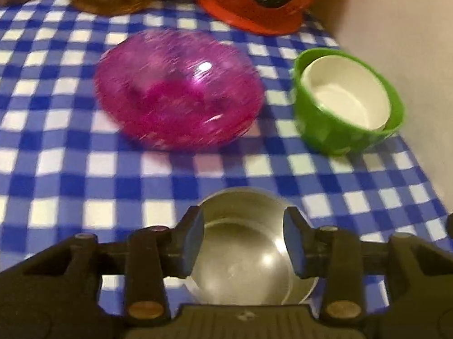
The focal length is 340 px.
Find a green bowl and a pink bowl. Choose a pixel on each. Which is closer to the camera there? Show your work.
Green bowl: pixel (327, 131), depth ≈ 35.9 cm
Pink bowl: pixel (180, 87), depth ≈ 40.1 cm
Comparison: 35.9 < 40.1
Closer to the camera: green bowl
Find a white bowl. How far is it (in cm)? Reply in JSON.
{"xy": [347, 92], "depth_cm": 44.8}
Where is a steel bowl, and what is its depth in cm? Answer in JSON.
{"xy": [249, 252], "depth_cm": 28.7}
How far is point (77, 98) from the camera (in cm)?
35.7
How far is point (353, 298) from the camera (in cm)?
6.4
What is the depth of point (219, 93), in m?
0.401
